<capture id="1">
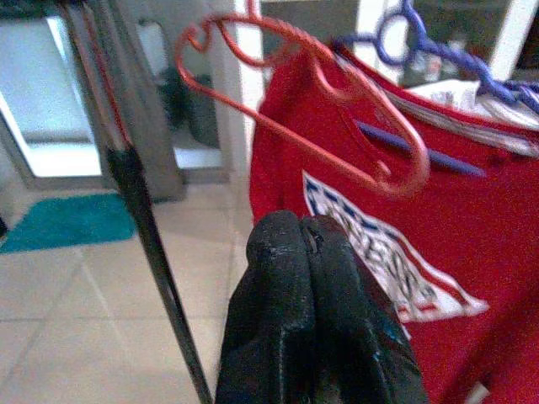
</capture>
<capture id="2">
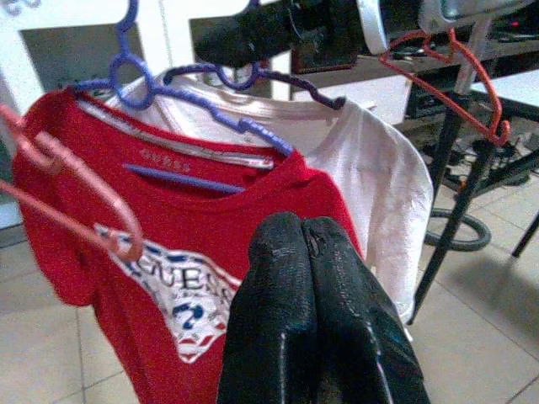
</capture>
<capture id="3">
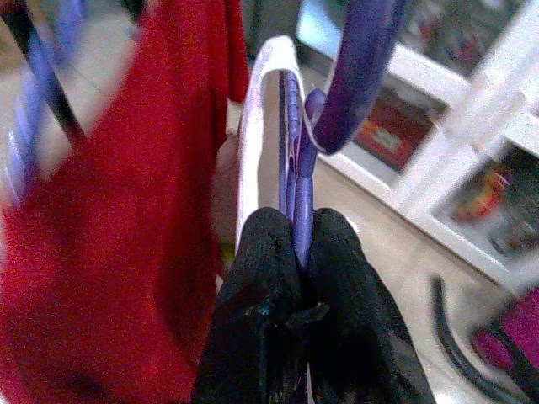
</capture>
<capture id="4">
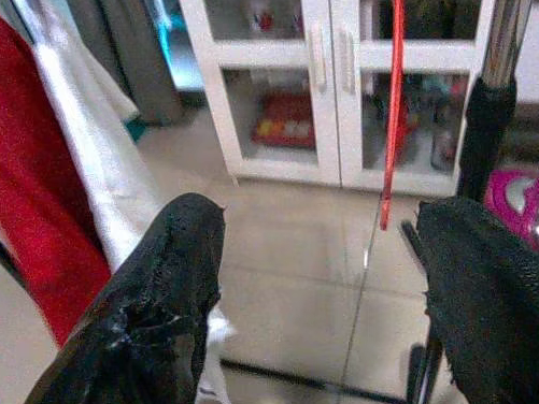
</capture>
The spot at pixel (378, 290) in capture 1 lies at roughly 7 cm from the camera.
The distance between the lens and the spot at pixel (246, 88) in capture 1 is 90 cm.
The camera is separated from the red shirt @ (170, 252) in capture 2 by 35 cm.
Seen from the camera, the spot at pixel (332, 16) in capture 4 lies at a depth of 91 cm.
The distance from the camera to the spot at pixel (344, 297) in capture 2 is 6 cm.
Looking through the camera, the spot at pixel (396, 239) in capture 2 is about 34 cm away.
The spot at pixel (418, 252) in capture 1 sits 33 cm from the camera.
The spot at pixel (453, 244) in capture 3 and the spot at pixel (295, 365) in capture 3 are 102 cm apart.
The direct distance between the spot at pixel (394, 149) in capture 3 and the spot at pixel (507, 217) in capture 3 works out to 35 cm.
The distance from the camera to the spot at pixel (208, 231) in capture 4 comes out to 9 cm.
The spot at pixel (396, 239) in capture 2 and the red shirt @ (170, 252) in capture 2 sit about 23 cm from each other.
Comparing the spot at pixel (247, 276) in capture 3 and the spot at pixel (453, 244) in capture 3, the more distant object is the spot at pixel (453, 244) in capture 3.
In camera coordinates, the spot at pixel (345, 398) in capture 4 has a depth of 87 cm.
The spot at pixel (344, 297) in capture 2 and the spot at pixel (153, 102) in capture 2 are 28 cm apart.
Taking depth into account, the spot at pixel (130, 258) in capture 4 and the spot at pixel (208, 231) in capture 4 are 2 cm apart.
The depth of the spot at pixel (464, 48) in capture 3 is 72 cm.
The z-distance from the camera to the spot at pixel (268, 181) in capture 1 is 46 cm.
